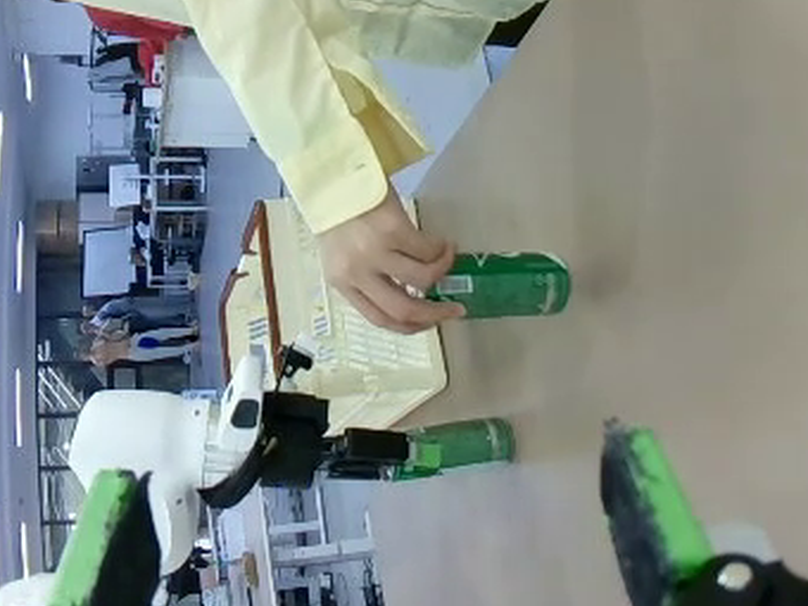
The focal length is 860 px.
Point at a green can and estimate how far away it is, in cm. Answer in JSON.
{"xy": [500, 283], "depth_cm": 68.5}
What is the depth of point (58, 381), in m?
5.05
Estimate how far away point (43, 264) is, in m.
5.03
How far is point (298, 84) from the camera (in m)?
0.60
